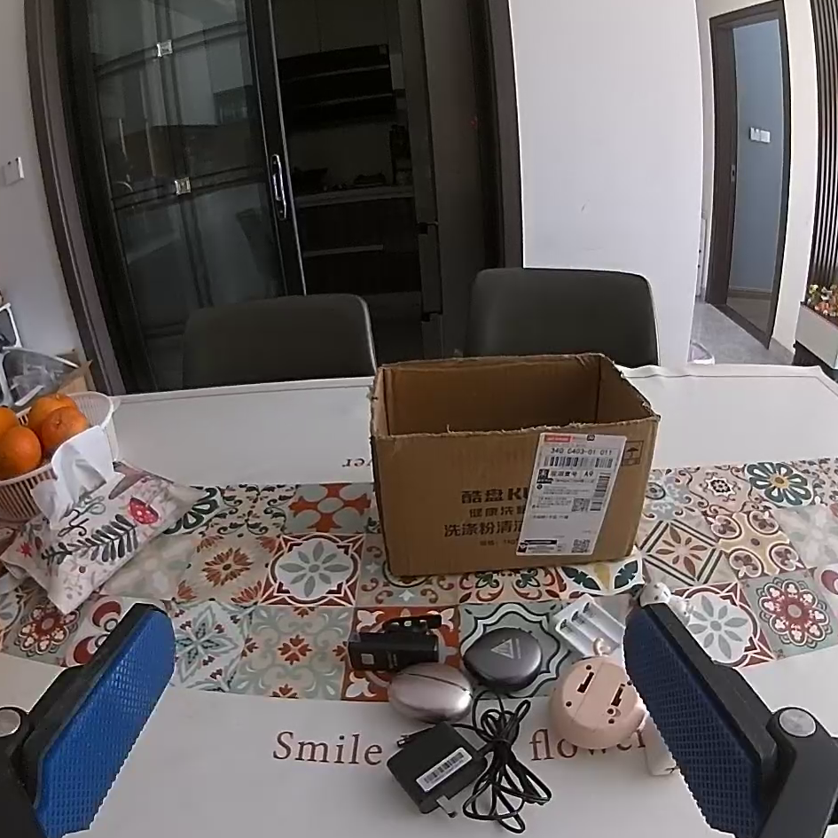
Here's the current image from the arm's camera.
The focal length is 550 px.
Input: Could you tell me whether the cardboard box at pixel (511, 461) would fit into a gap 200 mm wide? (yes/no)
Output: no
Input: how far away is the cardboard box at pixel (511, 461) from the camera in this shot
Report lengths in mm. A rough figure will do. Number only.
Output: 435
